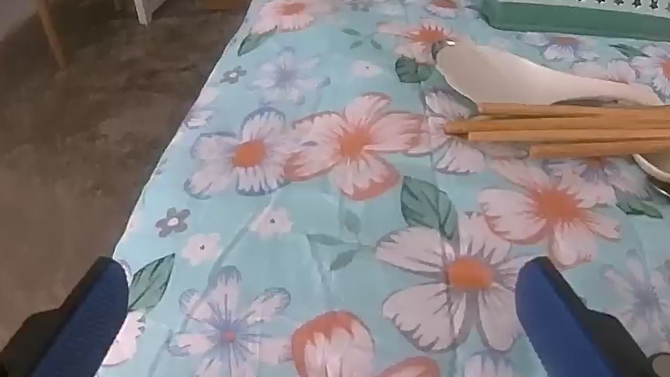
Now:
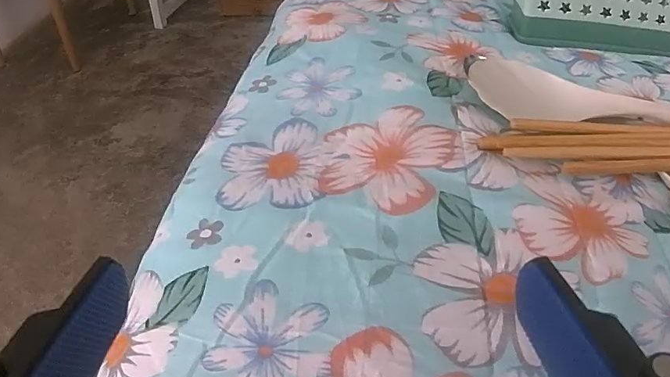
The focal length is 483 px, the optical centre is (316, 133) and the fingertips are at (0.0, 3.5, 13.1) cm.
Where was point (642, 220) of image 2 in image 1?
[614, 202]
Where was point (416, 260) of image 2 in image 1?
[378, 245]
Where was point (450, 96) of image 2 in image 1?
[419, 82]
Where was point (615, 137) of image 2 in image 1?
[587, 119]
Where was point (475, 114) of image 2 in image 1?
[443, 100]
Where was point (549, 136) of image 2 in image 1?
[519, 120]
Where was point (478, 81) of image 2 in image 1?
[446, 67]
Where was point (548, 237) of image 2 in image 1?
[514, 220]
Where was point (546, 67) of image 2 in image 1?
[519, 52]
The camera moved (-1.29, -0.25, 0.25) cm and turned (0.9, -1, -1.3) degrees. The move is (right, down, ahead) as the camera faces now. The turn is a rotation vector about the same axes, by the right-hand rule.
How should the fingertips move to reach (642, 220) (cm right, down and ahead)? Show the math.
Match in image 1: (614, 202)
Lens distortion: too large to triangulate
Depth ≈ 19.6 cm
Right of the camera ≈ 16.1 cm
Down from the camera ≈ 4.3 cm
From the fingertips = (right, down, depth) - fingertips = (16.1, 4.3, 19.6) - (0.0, 3.5, 13.1) = (16.1, 0.8, 6.5) cm
Between the fingers? no
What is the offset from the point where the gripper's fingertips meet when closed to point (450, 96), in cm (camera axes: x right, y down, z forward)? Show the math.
Match in image 1: (419, 82)
Lens distortion: too large to triangulate
Depth ≈ 27.6 cm
Right of the camera ≈ 7.9 cm
Down from the camera ≈ -2.2 cm
From the fingertips = (right, down, depth) - fingertips = (7.9, -2.2, 27.6) - (0.0, 3.5, 13.1) = (7.9, -5.7, 14.5) cm
Between the fingers? no
